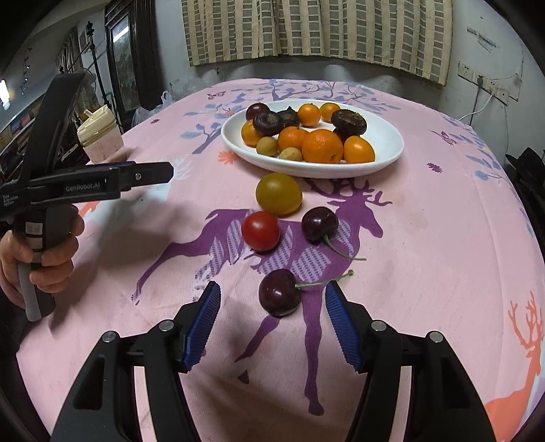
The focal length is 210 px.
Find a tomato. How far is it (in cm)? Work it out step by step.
Pixel: (261, 231)
Edge pixels: (255, 212), (266, 253)
Apparent size = sqrt((266 - 255)**2 + (253 - 212)**2) = 42 px
Real size ~ 3.3 cm
Distance from the camera = focal length * real size / apparent size = 210 * 3.3 / 42 = 16.5 cm
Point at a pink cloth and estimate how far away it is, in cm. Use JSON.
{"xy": [426, 255], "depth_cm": 14.9}
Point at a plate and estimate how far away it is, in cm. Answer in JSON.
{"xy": [385, 150], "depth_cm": 24.5}
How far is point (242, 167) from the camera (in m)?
0.245
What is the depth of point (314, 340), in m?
0.122
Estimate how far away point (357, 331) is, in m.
0.074
